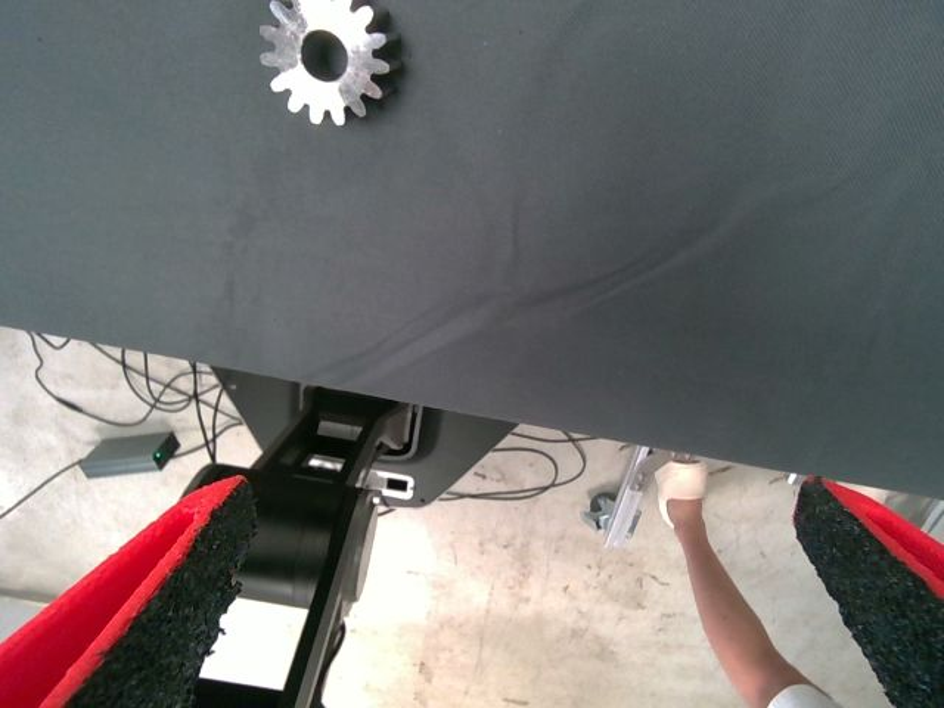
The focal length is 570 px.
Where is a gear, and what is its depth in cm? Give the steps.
Location: (332, 89)
Opposite edges: (261, 62), (387, 62)
Size in the image = 387 - 261 = 126 px
Actual size ≈ 4.1 cm
Distance = focal length × actual size / size in the image = 570 × 4.1 / 126 = 18.5 cm
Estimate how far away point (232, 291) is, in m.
0.25
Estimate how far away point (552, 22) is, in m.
0.19
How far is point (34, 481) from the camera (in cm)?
169.8
